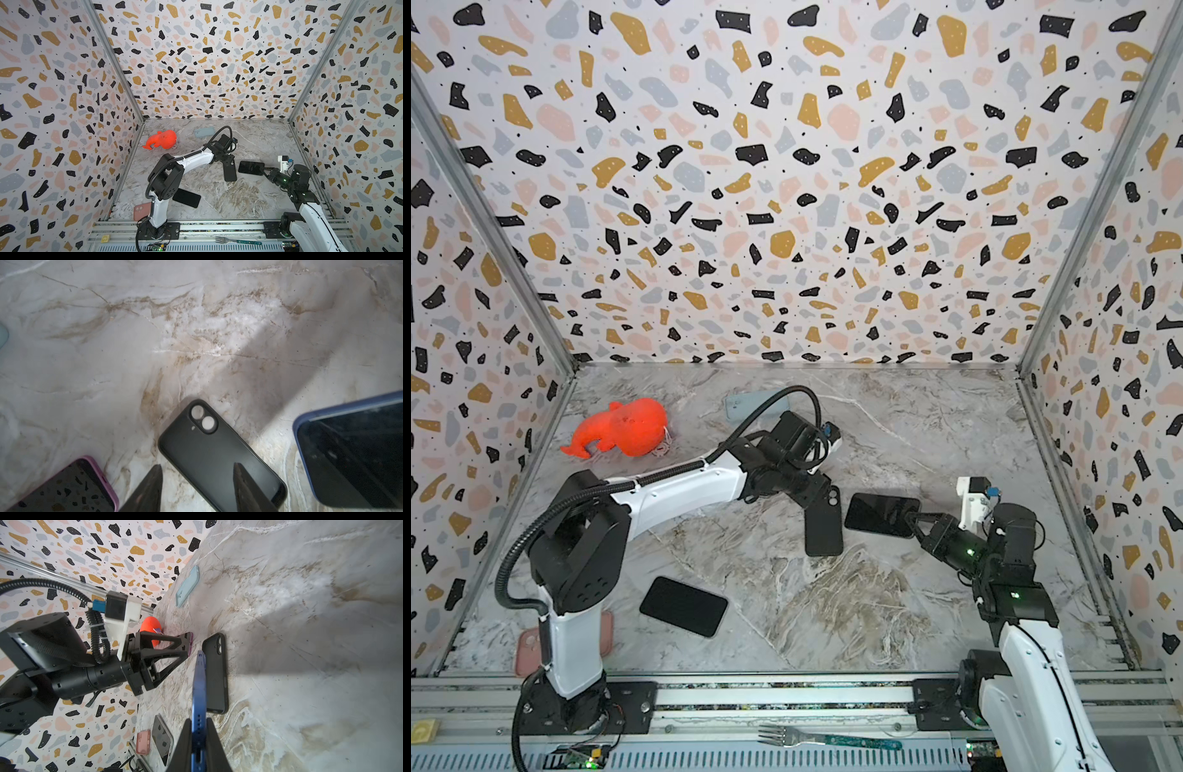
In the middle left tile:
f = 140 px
Does the ray from the fingers go within 0.02 m of the case located at <209, 451>? Reply YES or NO.
NO
Distance of the purple-cased phone located at <72, 486> from the lens (metres)? Number only.
0.151
pointing at the purple-cased phone located at <72, 486>: required horizontal and vertical move
(in metres) Number only. Use signs: + is right and down.
-0.134, +0.065
